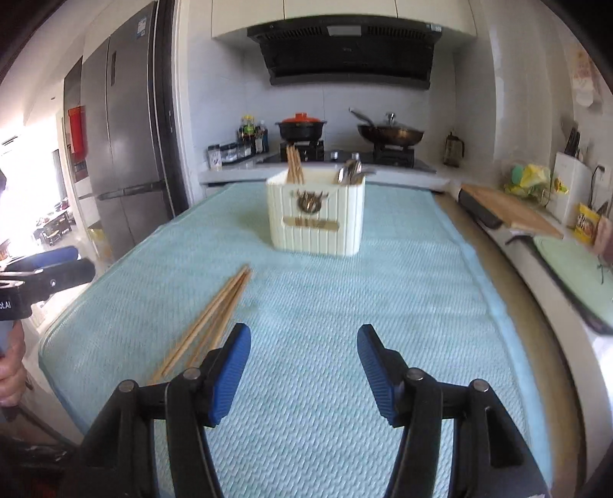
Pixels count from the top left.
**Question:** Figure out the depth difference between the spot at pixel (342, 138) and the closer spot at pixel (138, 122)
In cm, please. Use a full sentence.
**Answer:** The depth gap between the spot at pixel (138, 122) and the farther spot at pixel (342, 138) is 46.1 cm.

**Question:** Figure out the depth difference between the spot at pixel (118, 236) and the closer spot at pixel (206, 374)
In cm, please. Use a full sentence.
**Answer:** The depth gap between the spot at pixel (206, 374) and the farther spot at pixel (118, 236) is 114.8 cm.

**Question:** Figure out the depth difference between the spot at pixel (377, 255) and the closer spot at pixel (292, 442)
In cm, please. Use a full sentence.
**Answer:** The depth gap between the spot at pixel (292, 442) and the farther spot at pixel (377, 255) is 24.2 cm.

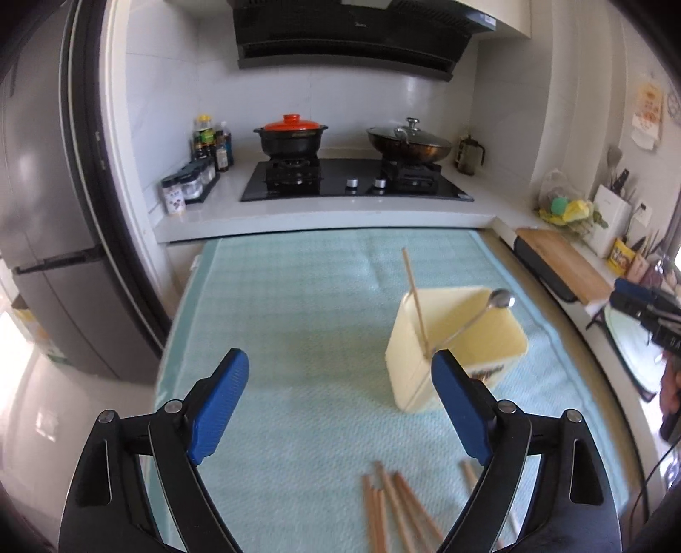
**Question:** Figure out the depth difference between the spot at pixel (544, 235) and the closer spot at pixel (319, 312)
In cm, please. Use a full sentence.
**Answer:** The depth gap between the spot at pixel (319, 312) and the farther spot at pixel (544, 235) is 13.8 cm.

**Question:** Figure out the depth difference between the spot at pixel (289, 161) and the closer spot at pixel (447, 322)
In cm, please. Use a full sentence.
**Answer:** The depth gap between the spot at pixel (447, 322) and the farther spot at pixel (289, 161) is 43.1 cm.

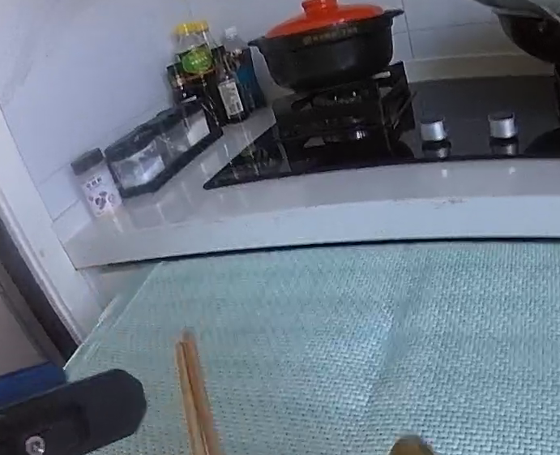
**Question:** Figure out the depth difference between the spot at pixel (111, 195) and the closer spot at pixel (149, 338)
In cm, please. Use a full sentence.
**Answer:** The depth gap between the spot at pixel (149, 338) and the farther spot at pixel (111, 195) is 24.1 cm.

